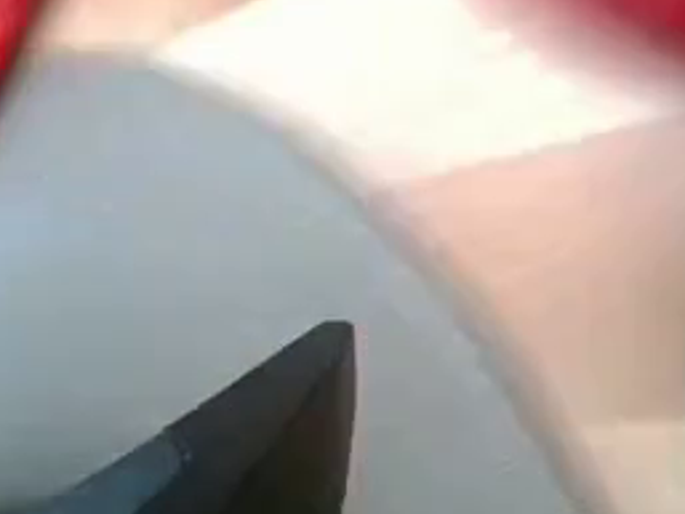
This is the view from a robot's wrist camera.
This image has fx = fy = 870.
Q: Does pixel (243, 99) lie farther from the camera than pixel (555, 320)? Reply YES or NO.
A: YES
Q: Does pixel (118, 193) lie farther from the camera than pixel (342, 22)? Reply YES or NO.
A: YES
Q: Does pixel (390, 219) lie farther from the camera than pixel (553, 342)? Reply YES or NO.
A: YES
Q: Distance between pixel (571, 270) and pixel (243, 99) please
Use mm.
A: 96mm
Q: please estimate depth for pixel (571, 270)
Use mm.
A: About 152mm.
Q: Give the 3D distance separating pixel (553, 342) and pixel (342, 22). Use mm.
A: Roughly 82mm.
